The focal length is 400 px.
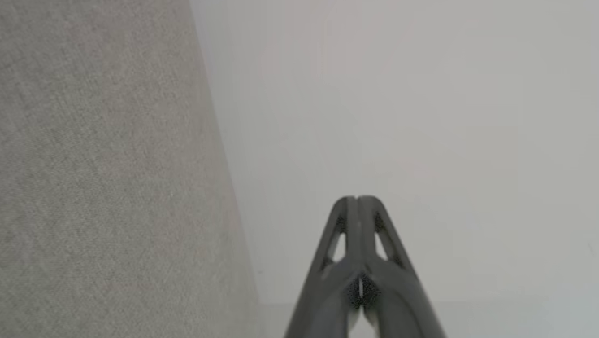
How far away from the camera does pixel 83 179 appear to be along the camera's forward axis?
0.225 m

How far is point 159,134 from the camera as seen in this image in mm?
301

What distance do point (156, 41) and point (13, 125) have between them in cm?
13.9

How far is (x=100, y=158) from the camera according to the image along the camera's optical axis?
9.34 inches

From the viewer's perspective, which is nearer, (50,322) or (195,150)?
(50,322)

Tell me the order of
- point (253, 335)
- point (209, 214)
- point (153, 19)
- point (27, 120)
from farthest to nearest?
point (253, 335), point (209, 214), point (153, 19), point (27, 120)

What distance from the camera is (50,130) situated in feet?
0.671

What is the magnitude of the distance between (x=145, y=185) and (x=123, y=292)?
0.067 m

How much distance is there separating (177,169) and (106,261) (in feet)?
0.325

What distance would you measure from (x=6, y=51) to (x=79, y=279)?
11.2 cm

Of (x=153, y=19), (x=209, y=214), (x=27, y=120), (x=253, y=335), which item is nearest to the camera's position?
(x=27, y=120)

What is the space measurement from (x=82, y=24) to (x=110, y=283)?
5.60 inches

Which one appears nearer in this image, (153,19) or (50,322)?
(50,322)

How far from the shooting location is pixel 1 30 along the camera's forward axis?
0.179 meters

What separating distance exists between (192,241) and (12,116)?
0.615 feet

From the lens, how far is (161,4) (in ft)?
1.028

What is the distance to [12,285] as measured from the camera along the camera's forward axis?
7.30 inches

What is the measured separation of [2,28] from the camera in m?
0.180

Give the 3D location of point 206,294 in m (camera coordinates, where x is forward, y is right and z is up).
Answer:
(0.378, -0.080, -0.110)

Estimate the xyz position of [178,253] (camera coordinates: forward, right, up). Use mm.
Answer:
(326, -90, -63)

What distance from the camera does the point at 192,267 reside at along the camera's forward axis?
0.350m

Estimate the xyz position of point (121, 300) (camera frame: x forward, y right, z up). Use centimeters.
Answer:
(25.6, -10.3, -7.6)
